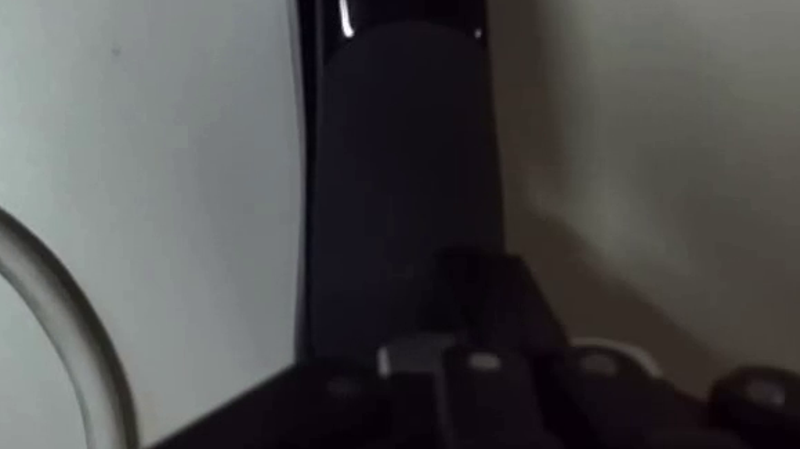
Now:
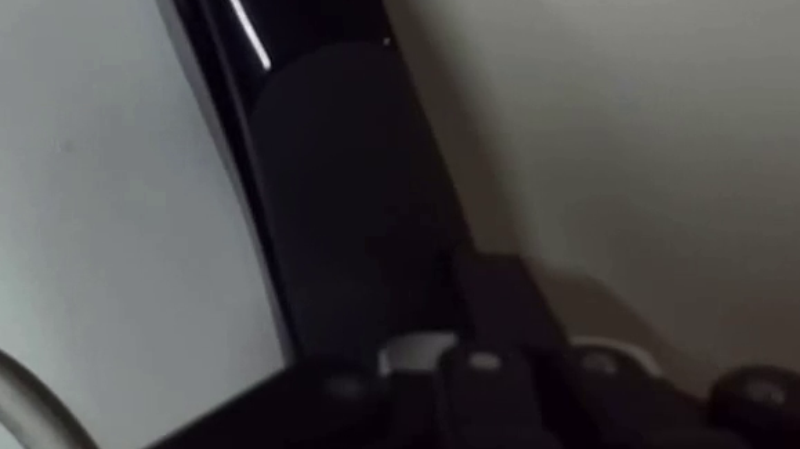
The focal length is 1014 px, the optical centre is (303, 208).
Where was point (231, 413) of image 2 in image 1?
on the gripper
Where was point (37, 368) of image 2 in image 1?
[62, 252]
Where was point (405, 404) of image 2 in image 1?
on the gripper
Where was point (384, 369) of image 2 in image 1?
on the gripper
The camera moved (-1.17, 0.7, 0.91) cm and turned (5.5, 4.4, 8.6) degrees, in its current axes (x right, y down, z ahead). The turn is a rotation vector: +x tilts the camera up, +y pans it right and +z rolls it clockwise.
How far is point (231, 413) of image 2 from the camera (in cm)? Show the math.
Same point in image 1: it moves with the camera, so can't triangulate
Estimated depth ≈ 11.5 cm
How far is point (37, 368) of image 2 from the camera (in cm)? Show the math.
Same point in image 1: (62, 252)
Lens distortion: small
Without the rotation = (62, 252) rotated by (-5.5, -4.4, -8.6) degrees = (-8, 395)
Shift in x = -8 − 37 = -45 px
Pixels from centre = -8 − 303 = -311 px
Depth = (focal length × move right − pixels from centre × move ahead) ÷ shift = (1014 × (-1.17) − (-311) × 0.91) ÷ (-45) = (-1186.38 − (-283.01)) ÷ (-45) = -903.37 ÷ (-45) = 20.1 cm
